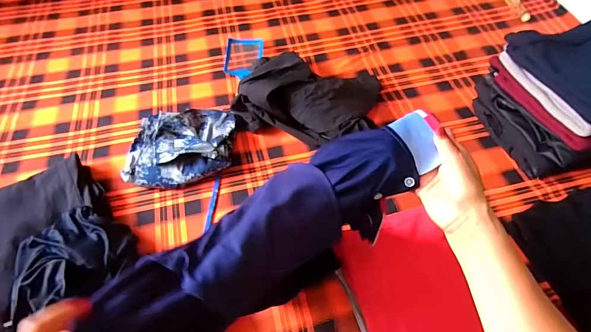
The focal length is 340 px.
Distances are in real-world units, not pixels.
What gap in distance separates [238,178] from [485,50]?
3.095 ft

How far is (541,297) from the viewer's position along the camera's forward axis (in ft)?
1.06

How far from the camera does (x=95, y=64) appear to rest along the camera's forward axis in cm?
115.9

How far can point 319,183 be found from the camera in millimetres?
422

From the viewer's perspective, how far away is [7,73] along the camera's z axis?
112.0 cm

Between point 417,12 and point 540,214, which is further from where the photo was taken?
point 417,12

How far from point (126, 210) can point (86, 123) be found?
0.34 metres

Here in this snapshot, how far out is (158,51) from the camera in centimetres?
120.0

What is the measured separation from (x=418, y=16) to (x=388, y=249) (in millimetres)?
949

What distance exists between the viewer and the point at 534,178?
86.3 centimetres

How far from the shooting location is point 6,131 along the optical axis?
39.33 inches

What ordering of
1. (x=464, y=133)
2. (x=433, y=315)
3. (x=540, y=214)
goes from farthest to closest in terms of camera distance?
(x=464, y=133), (x=540, y=214), (x=433, y=315)

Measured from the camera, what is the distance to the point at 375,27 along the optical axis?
4.125 feet

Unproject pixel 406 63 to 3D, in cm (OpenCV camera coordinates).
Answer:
(37.3, -34.7, 115.5)

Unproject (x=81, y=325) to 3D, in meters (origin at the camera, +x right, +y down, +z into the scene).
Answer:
(-0.209, 0.155, 0.334)

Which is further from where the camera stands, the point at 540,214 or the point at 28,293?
the point at 540,214

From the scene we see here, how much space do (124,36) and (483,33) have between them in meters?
1.28

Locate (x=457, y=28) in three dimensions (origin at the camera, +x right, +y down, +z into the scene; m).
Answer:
(0.565, -0.479, 1.193)

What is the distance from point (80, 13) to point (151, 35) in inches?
12.36

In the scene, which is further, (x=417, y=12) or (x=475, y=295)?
(x=417, y=12)

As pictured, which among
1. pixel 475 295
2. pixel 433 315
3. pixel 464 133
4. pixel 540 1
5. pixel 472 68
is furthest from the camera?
pixel 540 1

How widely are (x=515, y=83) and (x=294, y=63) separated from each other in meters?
0.61

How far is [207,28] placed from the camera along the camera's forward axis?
1.25 meters
